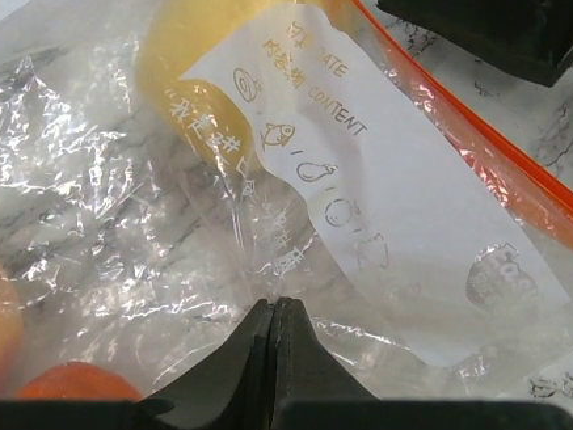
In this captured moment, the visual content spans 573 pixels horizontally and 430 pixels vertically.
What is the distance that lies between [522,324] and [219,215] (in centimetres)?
12.4

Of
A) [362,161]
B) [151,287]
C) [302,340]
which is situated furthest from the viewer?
[151,287]

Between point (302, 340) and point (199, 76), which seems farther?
point (199, 76)

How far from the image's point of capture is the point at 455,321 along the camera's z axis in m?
0.155

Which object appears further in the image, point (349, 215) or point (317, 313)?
point (317, 313)

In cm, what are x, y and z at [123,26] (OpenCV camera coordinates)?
(-7.4, -8.5, 23.9)

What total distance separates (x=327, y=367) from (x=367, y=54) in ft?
0.358

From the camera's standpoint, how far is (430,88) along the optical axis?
0.543 feet

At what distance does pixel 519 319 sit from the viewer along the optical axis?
154 millimetres

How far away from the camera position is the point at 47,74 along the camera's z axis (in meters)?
0.229

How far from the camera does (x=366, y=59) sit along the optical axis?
0.518ft

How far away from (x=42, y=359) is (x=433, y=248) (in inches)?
5.92

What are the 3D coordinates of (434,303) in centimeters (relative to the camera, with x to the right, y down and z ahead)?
(4.5, 2.7, 15.4)

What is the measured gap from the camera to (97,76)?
23.2cm

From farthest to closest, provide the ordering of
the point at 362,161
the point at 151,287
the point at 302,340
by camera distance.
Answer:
the point at 151,287
the point at 362,161
the point at 302,340

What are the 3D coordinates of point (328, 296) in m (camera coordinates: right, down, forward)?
(0.017, 0.033, 0.208)

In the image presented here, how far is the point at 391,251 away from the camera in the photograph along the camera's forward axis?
0.151m

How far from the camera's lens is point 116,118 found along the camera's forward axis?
0.228 m

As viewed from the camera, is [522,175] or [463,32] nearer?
[522,175]

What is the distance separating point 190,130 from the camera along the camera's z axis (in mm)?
181

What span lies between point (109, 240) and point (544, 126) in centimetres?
22.1

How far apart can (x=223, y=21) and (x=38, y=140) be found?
0.340 ft

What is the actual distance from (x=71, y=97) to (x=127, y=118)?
0.026 m
